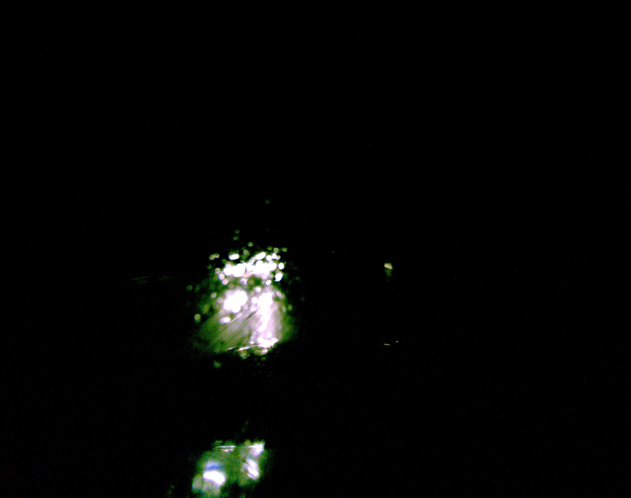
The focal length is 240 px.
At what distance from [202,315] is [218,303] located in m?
1.22

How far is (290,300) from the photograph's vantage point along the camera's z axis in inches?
285

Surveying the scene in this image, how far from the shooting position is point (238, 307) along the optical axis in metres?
6.53

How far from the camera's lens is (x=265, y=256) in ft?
41.5

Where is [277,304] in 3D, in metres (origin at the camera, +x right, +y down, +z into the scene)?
(-1.23, 1.62, 6.85)

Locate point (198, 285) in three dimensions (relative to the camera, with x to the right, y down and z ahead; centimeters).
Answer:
(-541, 167, 1054)

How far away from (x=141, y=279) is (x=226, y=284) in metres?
3.37

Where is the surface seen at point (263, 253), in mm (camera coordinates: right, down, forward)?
(-3058, 338, 12670)

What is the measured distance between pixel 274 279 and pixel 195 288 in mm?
3890

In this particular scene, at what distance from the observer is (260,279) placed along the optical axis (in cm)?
1254

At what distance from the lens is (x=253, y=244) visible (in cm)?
1268

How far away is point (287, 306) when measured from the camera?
6.41 meters

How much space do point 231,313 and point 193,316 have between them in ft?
2.69

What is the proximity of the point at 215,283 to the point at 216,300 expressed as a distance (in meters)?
4.67

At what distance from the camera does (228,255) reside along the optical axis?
5175cm

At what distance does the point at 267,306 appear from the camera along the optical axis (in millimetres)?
6496

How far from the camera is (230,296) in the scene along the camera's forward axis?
26.7 feet
